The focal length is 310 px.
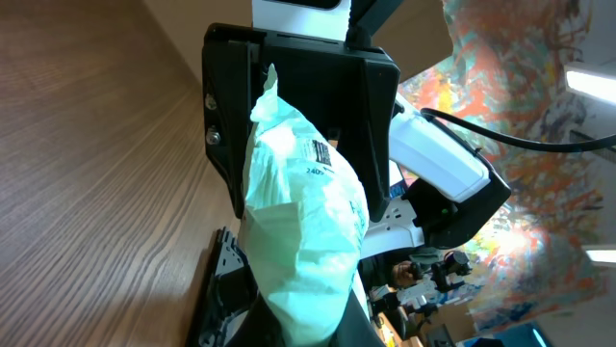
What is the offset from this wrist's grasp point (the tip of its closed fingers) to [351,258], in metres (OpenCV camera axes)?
(0.011, -0.014, -0.022)

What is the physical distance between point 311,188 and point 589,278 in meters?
4.910

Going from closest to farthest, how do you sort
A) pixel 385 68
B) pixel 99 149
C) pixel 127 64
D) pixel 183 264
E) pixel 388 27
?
pixel 385 68 < pixel 99 149 < pixel 183 264 < pixel 127 64 < pixel 388 27

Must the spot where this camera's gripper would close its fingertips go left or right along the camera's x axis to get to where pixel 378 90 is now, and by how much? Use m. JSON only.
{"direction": "right", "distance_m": 0.034}

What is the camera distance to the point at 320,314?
0.219 ft

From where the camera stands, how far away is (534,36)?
2467mm

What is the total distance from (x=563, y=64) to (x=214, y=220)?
10.344 feet

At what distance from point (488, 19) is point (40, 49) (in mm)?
2874

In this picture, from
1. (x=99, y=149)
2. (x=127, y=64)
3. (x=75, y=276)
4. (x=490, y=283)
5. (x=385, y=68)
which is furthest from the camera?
(x=490, y=283)

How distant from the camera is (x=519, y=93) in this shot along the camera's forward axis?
267.2 cm

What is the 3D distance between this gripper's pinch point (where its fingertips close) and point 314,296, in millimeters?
29

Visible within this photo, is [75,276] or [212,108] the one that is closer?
[212,108]

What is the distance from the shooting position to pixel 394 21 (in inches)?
29.74

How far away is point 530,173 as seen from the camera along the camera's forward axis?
2968 mm

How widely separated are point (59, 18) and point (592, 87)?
10.631 feet

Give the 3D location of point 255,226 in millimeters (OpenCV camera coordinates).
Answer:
(-13, 13, 76)

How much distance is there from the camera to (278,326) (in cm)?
6.7

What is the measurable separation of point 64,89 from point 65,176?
13.7 centimetres

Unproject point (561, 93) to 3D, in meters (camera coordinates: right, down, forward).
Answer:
(2.172, -0.693, 2.656)

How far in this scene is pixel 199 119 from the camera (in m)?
0.757

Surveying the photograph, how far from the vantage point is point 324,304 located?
0.067m

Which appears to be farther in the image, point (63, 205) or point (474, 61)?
point (474, 61)

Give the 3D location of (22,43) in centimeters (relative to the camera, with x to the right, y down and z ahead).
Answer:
(-36.3, -16.5, 39.2)

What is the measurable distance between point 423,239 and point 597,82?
2904mm

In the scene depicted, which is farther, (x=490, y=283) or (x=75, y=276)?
(x=490, y=283)

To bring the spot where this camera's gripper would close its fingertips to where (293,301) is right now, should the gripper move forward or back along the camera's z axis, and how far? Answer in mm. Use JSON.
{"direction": "back", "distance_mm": 29}

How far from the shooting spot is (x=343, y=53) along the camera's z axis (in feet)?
0.502
